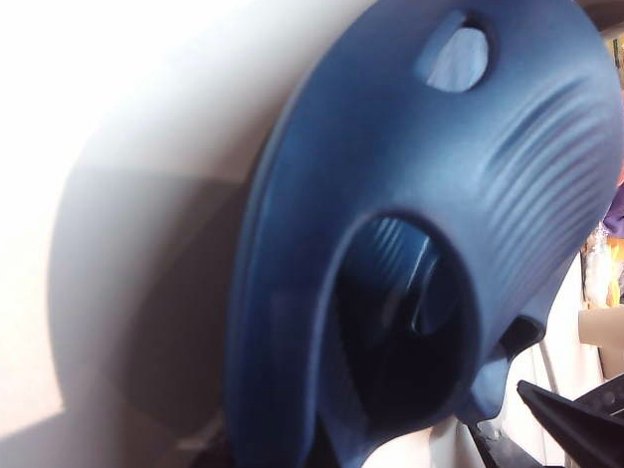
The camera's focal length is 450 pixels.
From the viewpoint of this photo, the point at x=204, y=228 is 0.131 metres away.
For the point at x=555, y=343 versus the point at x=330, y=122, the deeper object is the point at x=555, y=343.
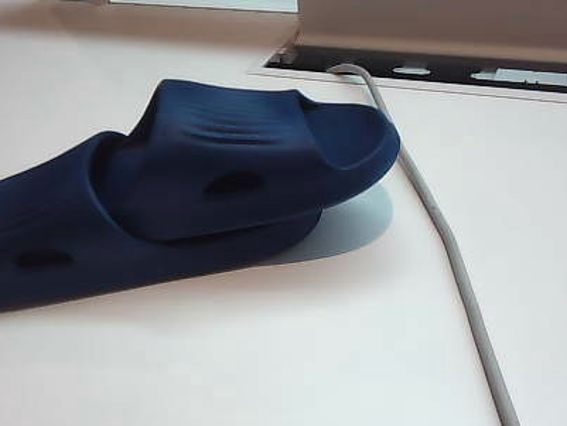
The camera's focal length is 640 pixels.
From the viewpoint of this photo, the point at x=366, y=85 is 0.616 metres away.
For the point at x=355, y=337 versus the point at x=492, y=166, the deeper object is the point at x=492, y=166.
